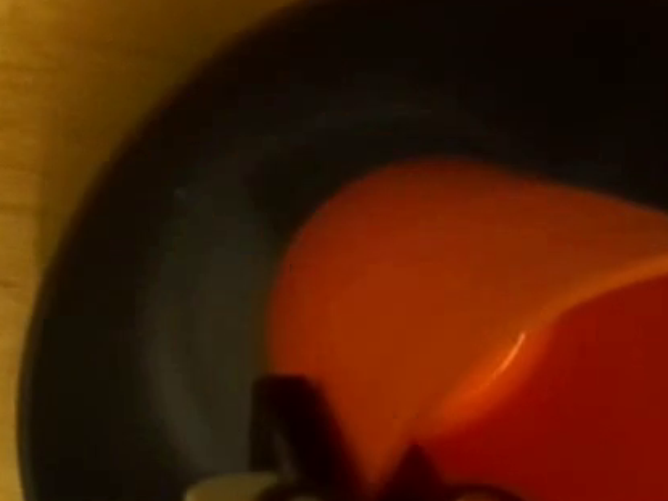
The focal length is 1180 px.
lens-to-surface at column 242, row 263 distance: 266 millimeters
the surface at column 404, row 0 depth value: 220 millimeters
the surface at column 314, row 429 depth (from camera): 153 millimeters
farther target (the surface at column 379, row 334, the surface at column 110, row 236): the surface at column 110, row 236
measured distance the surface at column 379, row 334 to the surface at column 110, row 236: 71 millimeters
